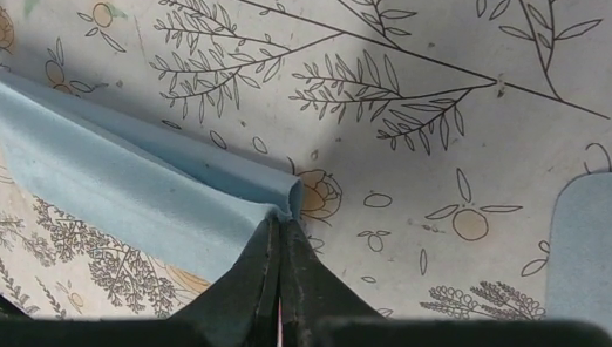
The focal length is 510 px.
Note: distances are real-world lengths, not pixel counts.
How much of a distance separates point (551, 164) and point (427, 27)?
4.4 centimetres

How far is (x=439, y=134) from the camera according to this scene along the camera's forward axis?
13.1 centimetres

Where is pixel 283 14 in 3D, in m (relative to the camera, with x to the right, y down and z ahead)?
(-0.006, -0.043, 0.137)

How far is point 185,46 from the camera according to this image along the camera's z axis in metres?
0.15

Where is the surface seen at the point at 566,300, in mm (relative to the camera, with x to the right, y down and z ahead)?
(67, 33, 132)

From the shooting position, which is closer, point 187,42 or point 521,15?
point 521,15

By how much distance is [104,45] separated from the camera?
169mm

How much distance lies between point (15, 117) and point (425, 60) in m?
0.15

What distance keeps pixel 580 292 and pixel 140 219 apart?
0.458ft

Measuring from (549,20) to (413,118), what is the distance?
0.04 meters

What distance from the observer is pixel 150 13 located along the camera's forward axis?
0.16 meters

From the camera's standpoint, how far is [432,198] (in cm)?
13.9

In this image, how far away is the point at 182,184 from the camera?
162mm

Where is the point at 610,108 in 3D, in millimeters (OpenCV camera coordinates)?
(66, -14, 112)

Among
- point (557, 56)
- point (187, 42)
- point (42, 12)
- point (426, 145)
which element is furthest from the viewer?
point (42, 12)

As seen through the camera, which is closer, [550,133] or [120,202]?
[550,133]

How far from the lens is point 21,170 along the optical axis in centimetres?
20.4

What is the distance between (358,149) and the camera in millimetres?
143

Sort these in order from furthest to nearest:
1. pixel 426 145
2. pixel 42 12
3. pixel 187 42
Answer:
pixel 42 12
pixel 187 42
pixel 426 145

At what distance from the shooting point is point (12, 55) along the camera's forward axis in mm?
192

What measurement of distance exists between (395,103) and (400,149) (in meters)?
0.01

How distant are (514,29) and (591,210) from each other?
4.6 cm

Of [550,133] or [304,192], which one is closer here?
[550,133]
